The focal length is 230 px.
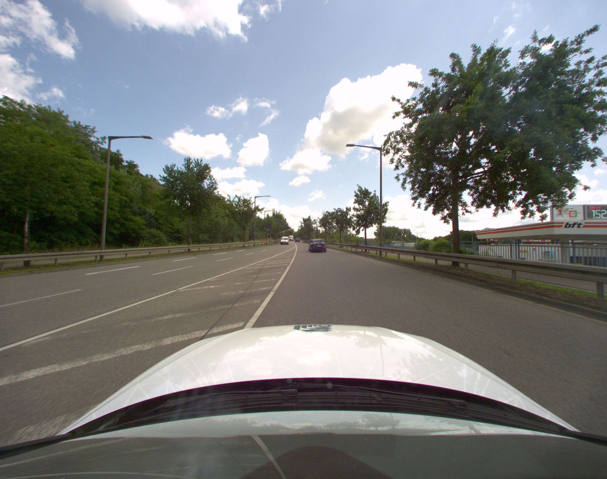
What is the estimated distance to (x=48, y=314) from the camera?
5.09 meters

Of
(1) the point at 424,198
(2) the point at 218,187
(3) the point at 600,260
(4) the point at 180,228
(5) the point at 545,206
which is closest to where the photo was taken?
(5) the point at 545,206

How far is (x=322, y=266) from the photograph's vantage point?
1292 cm

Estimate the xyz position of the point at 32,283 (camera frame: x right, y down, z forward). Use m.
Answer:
(-10.16, 1.63, 9.02)

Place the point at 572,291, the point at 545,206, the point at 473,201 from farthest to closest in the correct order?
the point at 473,201 > the point at 545,206 > the point at 572,291

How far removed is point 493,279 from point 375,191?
16316 mm

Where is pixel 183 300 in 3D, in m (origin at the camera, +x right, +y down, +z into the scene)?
(-3.07, 1.54, 6.06)

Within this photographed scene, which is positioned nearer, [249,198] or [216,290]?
[216,290]

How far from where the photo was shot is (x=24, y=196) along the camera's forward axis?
11905 mm

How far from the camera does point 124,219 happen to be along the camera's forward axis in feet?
85.0

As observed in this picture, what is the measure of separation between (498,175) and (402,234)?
37.3 m

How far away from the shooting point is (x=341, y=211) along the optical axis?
35.5m

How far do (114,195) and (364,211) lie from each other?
2213 centimetres

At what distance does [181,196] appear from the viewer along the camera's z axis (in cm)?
2257

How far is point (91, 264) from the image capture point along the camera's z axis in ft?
46.7

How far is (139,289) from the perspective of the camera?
760 cm

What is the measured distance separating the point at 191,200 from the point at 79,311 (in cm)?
1907

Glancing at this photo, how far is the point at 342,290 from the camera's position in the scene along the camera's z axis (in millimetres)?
6909

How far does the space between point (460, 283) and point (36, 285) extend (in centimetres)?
1490

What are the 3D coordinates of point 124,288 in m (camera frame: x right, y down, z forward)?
(-5.85, 1.58, 7.76)

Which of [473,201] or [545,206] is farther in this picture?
[473,201]

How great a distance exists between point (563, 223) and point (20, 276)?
97.5ft

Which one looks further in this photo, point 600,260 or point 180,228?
point 180,228
